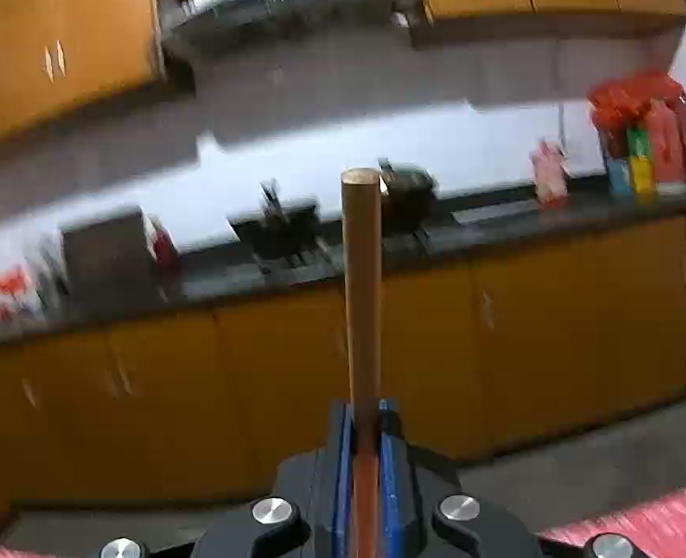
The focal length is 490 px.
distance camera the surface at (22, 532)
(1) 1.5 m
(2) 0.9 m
1
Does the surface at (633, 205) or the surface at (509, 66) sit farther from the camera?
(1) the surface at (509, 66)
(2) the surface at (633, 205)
1
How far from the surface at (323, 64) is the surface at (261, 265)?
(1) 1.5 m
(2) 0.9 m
2
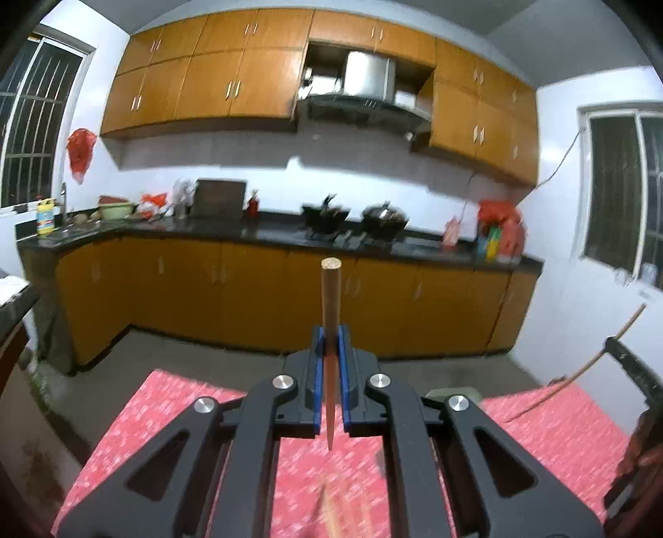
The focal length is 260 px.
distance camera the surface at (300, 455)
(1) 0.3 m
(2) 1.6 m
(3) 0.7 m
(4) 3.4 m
1
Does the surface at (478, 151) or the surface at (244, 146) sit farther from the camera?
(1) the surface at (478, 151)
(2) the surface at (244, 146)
2
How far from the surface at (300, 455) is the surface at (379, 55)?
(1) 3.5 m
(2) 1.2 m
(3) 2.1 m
3
